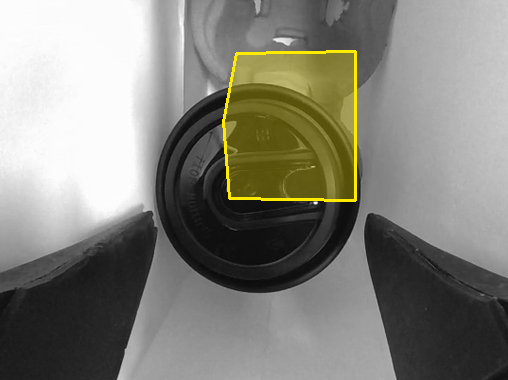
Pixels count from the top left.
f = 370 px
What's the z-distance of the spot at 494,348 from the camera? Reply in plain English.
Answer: In camera coordinates, the spot at 494,348 has a depth of 0.061 m.
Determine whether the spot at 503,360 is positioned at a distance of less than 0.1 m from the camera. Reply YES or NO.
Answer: YES
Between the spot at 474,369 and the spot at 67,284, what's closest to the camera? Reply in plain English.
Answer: The spot at 474,369 and the spot at 67,284 differ in depth, and the closer of them is the spot at 474,369.
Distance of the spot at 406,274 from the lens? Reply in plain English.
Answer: The distance between the lens and the spot at 406,274 is 0.102 m.
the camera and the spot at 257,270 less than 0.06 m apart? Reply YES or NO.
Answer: NO
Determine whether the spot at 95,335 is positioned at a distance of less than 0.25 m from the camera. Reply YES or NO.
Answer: YES
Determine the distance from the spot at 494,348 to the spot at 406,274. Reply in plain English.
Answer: The spot at 494,348 and the spot at 406,274 sit about 0.041 m from each other.
